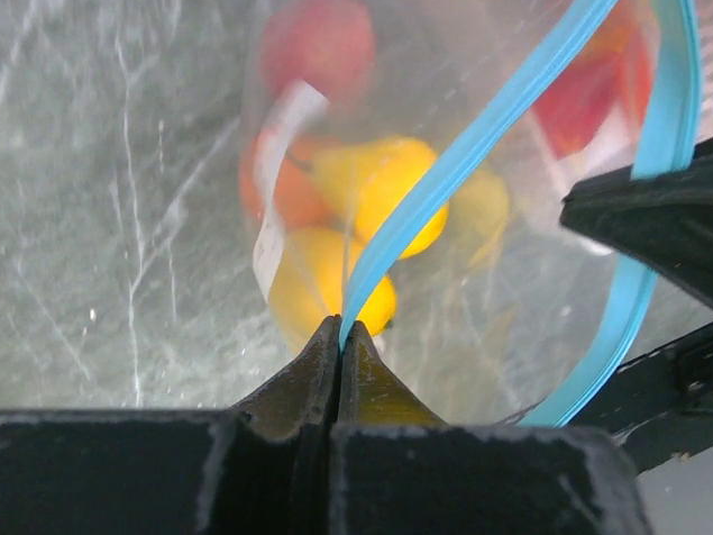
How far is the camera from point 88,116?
33.6 cm

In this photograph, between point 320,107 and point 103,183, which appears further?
point 320,107

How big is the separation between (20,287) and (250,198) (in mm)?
169

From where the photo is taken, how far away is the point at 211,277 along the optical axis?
0.365 m

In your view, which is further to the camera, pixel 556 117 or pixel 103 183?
pixel 556 117

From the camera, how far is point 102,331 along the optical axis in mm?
352

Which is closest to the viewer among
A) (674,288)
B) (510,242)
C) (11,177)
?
(11,177)

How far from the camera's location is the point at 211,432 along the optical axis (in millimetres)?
34

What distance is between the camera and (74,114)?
0.334 metres

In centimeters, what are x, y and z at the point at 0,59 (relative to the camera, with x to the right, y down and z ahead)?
(-23.4, -13.7, 32.2)

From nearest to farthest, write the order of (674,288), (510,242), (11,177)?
(11,177) < (510,242) < (674,288)

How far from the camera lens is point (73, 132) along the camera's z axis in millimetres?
335

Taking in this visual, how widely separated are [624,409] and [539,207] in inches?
8.59

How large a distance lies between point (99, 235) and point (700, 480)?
1.995ft

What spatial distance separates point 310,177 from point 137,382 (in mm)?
199

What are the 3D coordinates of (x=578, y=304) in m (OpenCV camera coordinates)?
(0.203, 0.033, 0.437)

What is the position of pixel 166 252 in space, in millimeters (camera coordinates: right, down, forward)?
(-138, -11, 356)

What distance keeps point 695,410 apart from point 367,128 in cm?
42.3

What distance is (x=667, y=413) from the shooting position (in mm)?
468

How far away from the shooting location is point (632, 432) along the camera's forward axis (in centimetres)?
46.0

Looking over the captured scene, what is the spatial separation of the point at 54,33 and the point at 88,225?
12.9 centimetres

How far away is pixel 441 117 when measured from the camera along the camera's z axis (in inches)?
15.31
